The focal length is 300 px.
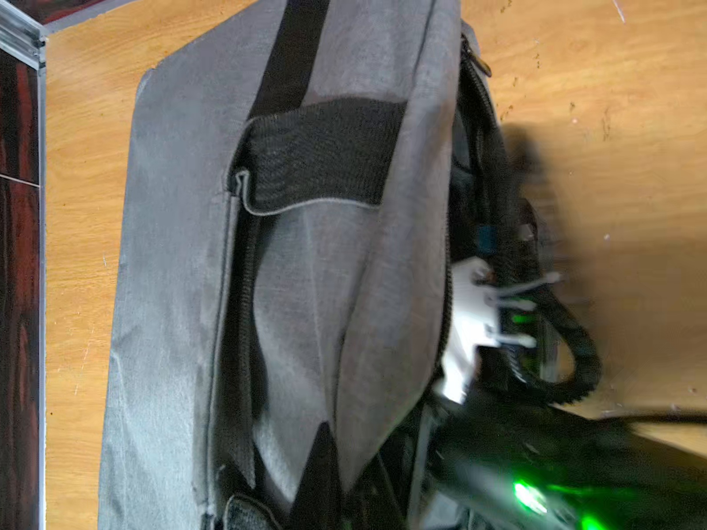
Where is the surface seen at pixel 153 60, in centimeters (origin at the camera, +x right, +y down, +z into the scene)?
(-23.1, -22.0, 32.3)

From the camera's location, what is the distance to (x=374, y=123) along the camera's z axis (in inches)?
3.76

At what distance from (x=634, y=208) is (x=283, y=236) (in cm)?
27.2

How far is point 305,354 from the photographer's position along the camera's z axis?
3.87 inches

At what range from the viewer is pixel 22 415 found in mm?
360

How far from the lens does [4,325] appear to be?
1.195 ft

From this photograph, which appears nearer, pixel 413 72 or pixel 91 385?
pixel 413 72

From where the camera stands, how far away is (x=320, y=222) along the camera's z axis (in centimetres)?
9.9

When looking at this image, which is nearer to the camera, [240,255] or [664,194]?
[240,255]

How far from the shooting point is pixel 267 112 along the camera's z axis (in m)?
0.12

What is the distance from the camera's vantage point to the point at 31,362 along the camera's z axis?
1.218 feet

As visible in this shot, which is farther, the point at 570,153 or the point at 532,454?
the point at 570,153

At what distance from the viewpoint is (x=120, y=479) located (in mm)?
180

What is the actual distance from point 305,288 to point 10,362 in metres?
0.53

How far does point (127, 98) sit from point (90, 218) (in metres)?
0.14

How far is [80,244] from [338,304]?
0.41 meters

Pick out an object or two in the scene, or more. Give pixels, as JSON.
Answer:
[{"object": "zip teeth", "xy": [477, 92]}]

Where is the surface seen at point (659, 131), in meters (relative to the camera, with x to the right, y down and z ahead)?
(0.227, -0.094, 0.240)
